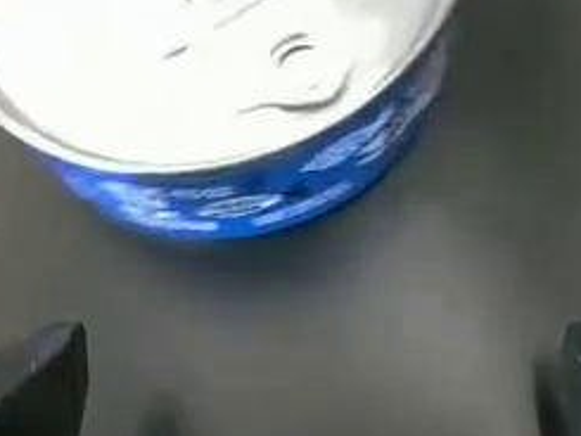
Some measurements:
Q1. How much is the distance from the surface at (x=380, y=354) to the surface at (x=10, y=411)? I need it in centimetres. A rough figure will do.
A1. Around 6 cm.

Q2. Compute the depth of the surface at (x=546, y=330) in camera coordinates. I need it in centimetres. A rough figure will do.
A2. Close to 12 cm.

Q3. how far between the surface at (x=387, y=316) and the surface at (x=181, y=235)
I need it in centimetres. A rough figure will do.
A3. The distance is about 4 cm.

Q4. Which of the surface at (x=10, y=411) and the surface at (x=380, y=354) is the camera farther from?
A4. The surface at (x=380, y=354) is further.

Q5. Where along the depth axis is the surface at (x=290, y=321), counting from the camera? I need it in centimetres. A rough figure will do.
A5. That's 13 cm.

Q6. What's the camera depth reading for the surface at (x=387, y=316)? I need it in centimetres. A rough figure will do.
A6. About 13 cm from the camera.

